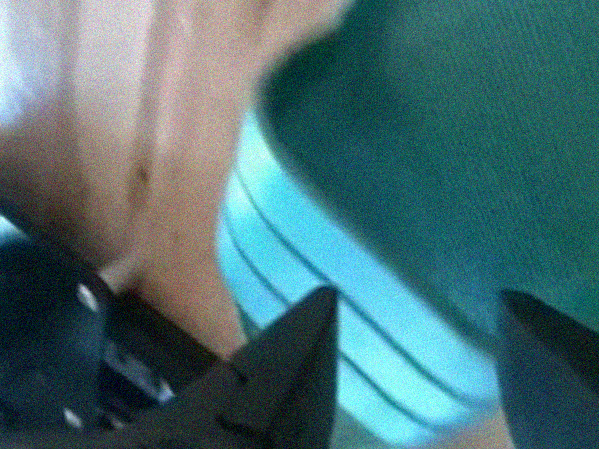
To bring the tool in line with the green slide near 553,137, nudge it right.
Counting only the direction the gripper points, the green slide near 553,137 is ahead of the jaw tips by 4.0 centimeters.
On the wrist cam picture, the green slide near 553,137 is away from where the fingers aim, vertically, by 2.5 centimeters up.
